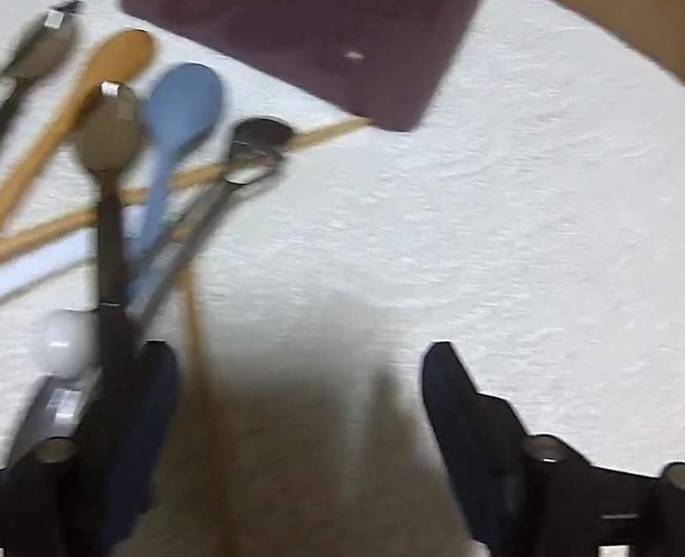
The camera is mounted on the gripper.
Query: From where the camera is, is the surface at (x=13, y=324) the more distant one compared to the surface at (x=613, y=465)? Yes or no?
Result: no
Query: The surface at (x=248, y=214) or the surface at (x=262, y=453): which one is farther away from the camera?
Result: the surface at (x=248, y=214)
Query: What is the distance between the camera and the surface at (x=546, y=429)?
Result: 16.3 centimeters
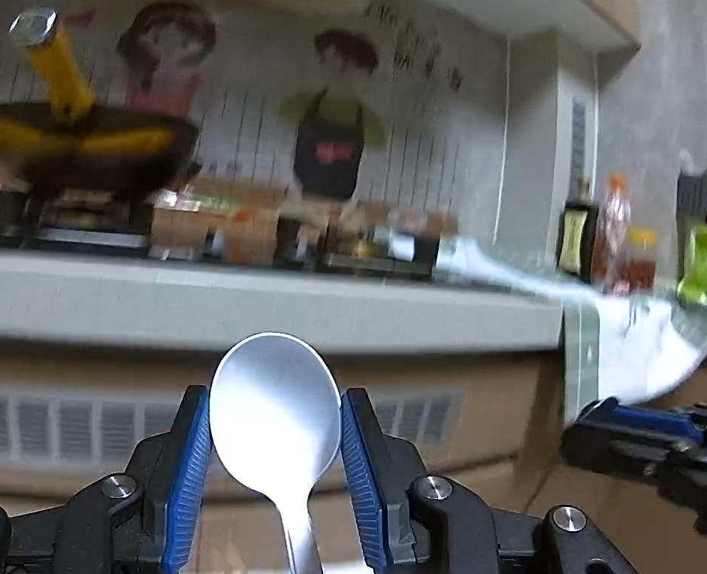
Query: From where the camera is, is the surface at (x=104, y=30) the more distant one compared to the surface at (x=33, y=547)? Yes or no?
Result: yes
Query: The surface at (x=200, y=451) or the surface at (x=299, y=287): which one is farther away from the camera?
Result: the surface at (x=299, y=287)
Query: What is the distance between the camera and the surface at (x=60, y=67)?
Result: 28.6 centimeters
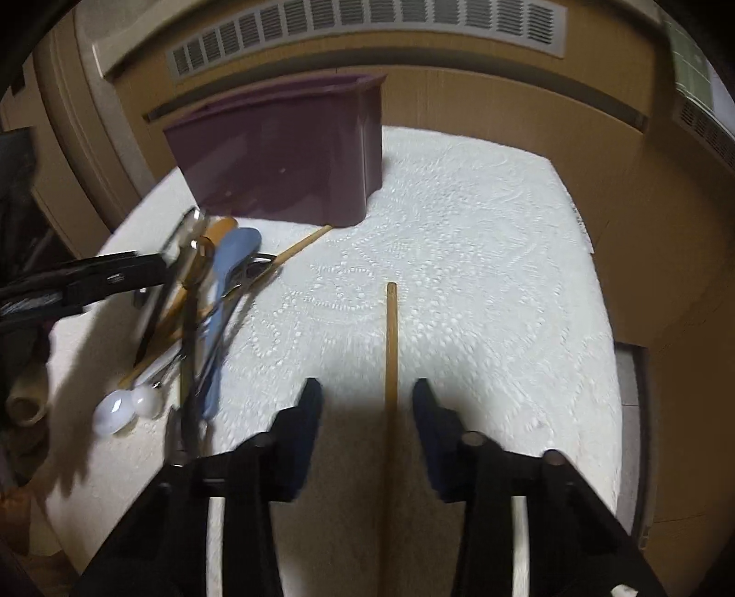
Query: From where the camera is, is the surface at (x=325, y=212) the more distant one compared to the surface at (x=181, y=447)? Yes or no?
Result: yes
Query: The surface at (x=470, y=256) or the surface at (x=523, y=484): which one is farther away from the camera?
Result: the surface at (x=470, y=256)
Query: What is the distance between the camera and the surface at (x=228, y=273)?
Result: 17.5 centimeters
